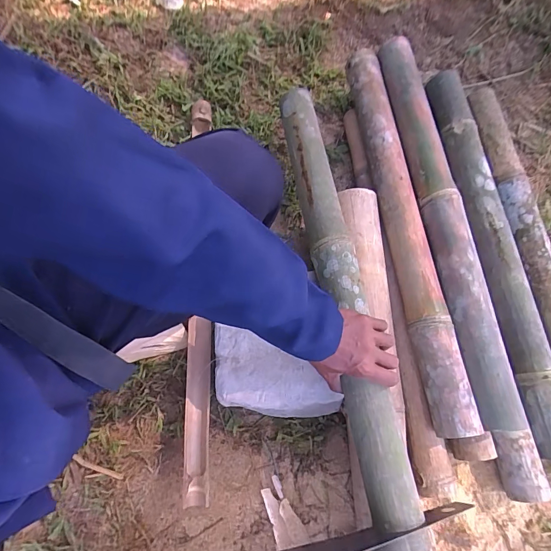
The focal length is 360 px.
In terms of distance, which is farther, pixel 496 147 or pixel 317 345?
pixel 496 147

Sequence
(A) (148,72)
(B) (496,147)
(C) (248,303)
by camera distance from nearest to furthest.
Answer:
(C) (248,303), (B) (496,147), (A) (148,72)

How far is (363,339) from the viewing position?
1.491ft

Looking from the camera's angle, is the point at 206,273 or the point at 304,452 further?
the point at 304,452

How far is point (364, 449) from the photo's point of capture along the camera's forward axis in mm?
445

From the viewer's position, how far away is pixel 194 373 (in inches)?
22.80

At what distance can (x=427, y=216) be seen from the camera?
583mm

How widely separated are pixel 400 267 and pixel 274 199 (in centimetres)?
25.7

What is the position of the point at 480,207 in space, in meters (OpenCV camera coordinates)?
(0.350, -0.116, 0.617)

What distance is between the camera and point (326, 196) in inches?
22.80

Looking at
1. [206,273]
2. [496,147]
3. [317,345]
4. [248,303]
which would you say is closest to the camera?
[206,273]

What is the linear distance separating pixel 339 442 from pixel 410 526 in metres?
0.187

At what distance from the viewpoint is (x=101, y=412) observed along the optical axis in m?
0.603

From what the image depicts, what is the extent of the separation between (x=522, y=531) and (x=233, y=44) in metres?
1.049

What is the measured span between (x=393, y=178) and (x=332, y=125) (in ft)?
0.780

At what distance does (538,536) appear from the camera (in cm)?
53.8

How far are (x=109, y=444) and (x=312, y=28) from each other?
91.4 centimetres

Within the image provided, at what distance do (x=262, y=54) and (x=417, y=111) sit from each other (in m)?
0.406

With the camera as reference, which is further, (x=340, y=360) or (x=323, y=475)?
(x=323, y=475)

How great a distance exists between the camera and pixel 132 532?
21.94 inches

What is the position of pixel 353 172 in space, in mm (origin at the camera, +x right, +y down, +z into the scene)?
(158, -209, 728)

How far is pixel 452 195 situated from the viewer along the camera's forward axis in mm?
568

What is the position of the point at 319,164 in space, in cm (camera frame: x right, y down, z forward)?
(7.2, -18.0, 58.3)
